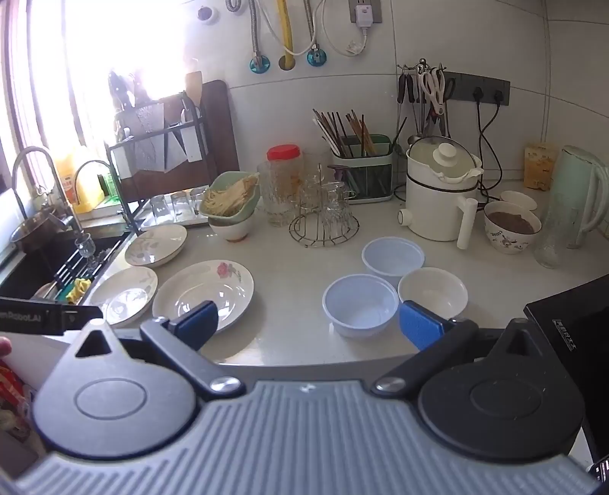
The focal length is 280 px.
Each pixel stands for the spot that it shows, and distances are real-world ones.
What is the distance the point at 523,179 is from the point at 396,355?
87.5cm

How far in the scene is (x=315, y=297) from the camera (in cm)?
49.1

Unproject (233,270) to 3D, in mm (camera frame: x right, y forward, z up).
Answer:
(-147, 539, -75)

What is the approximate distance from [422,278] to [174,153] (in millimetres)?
652

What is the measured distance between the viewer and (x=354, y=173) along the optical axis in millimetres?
730

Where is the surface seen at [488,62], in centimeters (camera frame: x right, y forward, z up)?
(56.8, 62.4, 53.8)

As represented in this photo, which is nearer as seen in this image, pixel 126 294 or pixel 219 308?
pixel 219 308

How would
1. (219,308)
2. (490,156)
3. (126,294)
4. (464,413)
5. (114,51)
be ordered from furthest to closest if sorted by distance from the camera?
1. (490,156)
2. (114,51)
3. (126,294)
4. (219,308)
5. (464,413)

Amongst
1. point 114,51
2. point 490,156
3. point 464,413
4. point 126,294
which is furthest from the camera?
point 490,156

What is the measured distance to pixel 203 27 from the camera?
1.939 feet

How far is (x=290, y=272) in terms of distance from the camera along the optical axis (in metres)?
0.557

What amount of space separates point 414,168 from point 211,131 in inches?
20.87

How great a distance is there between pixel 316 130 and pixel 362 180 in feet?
0.644

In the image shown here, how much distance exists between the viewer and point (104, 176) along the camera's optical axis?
2.772ft

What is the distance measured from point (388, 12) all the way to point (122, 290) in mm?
985

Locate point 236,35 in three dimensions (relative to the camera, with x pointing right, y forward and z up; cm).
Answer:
(-19.6, 61.0, 54.1)

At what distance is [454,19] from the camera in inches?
22.18

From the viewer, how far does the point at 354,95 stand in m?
0.713

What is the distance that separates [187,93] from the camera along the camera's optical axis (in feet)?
1.947

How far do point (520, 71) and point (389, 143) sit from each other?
58.0 centimetres

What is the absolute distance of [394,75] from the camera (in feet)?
2.226

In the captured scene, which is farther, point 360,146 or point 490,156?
point 490,156
